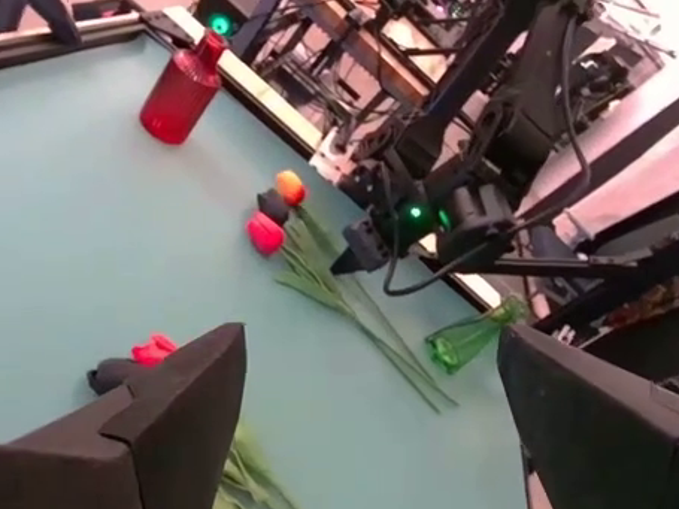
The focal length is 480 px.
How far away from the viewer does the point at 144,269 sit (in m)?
0.417

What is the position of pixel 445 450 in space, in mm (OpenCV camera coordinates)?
(118, 218, 533)

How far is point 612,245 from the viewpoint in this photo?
2903 millimetres

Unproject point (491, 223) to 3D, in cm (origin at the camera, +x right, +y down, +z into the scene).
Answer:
(13.9, -2.9, 44.5)

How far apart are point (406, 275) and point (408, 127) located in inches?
8.01

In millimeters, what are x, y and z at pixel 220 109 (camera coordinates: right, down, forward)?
(-163, -197, 662)

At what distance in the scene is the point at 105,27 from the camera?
587 millimetres

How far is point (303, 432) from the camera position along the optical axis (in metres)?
0.422

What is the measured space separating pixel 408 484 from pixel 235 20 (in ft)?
6.856

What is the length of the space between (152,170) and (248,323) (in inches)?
7.54

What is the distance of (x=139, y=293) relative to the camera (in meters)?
0.399

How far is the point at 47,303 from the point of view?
0.341m

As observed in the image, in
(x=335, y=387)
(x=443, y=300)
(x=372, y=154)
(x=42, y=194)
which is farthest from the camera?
(x=443, y=300)

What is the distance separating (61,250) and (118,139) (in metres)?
0.166

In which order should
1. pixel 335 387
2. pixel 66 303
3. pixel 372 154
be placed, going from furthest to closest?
pixel 372 154
pixel 335 387
pixel 66 303

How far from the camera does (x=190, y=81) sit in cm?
50.5

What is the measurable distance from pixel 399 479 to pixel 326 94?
260.8cm

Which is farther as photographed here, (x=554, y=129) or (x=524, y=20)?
(x=524, y=20)

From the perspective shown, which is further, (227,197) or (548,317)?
(548,317)

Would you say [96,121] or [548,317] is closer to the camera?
[96,121]

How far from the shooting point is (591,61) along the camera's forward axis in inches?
64.84

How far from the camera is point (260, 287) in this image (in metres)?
0.500

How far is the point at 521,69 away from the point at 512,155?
94 millimetres
